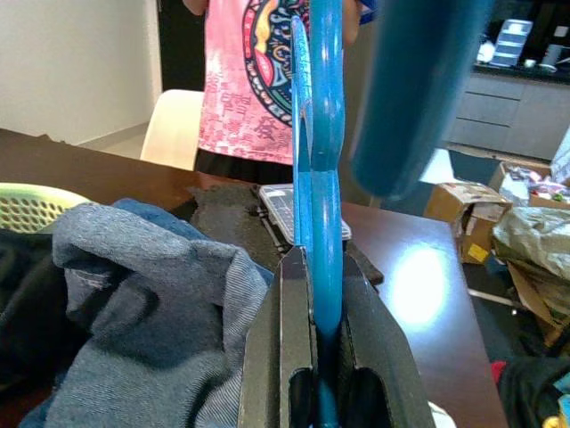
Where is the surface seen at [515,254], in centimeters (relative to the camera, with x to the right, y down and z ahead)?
(90.3, 17.4, 141.0)

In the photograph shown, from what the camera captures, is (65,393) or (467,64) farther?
(65,393)

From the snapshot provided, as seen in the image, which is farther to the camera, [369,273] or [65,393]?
[369,273]

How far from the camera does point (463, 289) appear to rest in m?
0.478

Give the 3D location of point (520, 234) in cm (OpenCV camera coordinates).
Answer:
(90.6, 9.5, 138.2)

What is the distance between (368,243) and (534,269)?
3.748ft

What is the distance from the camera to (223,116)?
0.779 m

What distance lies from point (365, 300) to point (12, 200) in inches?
19.79

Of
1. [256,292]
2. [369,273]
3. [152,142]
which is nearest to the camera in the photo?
[256,292]

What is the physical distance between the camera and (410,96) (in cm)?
6.8

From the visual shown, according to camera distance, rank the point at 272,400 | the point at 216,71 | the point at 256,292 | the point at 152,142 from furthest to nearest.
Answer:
1. the point at 152,142
2. the point at 216,71
3. the point at 256,292
4. the point at 272,400

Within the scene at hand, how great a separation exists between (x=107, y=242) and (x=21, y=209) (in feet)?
1.227

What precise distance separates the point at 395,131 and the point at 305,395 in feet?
0.174

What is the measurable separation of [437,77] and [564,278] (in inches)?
59.66

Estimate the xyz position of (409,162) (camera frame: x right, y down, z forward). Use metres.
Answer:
(0.025, -0.010, 0.073)

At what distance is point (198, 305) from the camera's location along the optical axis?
163mm

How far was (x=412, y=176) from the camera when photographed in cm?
7.5

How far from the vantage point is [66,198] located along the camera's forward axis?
441mm

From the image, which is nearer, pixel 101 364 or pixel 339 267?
pixel 339 267

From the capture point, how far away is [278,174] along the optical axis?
818 millimetres

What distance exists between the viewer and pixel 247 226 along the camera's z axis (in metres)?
0.552

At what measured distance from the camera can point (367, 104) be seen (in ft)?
0.237

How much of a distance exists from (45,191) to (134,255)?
36.9 cm
